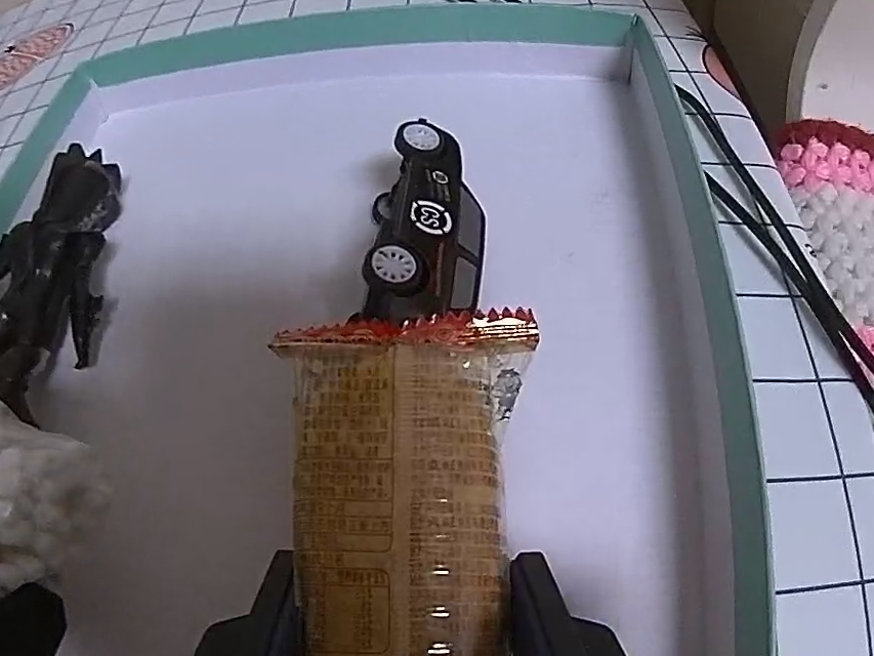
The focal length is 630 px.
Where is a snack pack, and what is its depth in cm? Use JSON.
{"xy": [399, 408], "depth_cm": 11.4}
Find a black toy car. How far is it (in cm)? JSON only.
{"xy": [421, 265], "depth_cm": 13.7}
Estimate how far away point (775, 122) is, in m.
0.304
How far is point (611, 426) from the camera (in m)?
0.149
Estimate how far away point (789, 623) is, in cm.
12.4
